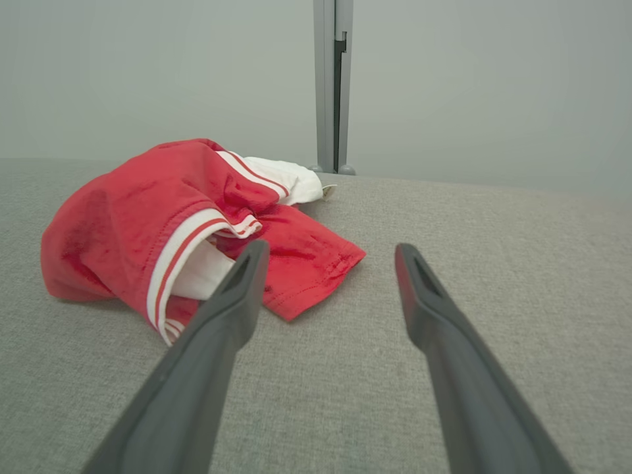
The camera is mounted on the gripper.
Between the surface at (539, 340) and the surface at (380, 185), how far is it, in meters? ~0.24 meters
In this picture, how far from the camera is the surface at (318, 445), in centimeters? Somewhere near 15 centimeters.
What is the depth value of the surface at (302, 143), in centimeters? 69 centimeters.
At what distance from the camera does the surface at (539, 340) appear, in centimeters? 19 centimeters.
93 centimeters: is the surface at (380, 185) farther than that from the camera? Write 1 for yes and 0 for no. 0
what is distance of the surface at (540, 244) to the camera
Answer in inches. About 11 inches.
